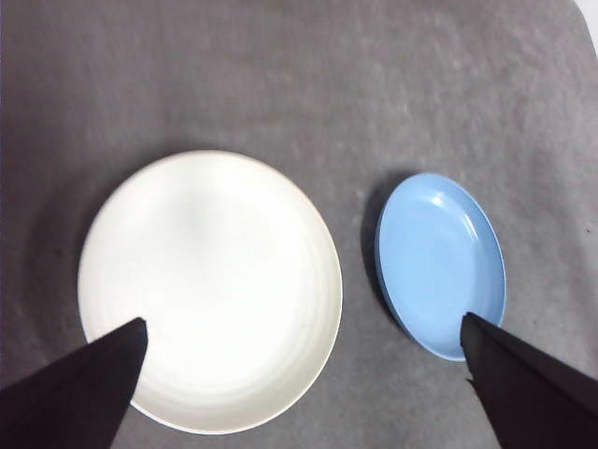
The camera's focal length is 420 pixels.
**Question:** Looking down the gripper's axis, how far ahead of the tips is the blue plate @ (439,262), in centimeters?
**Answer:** Close to 32.8 cm.

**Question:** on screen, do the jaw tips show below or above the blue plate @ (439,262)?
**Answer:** In the camera image, the jaw tips are below the blue plate @ (439,262).

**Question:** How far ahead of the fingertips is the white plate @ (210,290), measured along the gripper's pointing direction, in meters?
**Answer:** Around 0.184 m forward.

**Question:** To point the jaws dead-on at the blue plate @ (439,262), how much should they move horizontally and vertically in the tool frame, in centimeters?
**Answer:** Move 14.9 cm right and 13.6 cm down.

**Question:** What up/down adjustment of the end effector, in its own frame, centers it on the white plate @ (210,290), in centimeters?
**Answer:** You'd move 9.1 cm down.

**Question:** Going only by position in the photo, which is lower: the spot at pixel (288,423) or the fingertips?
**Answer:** In the photo, the spot at pixel (288,423) appears lower than the fingertips.

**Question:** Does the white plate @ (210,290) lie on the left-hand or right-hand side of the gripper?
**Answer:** From what I can see, left.

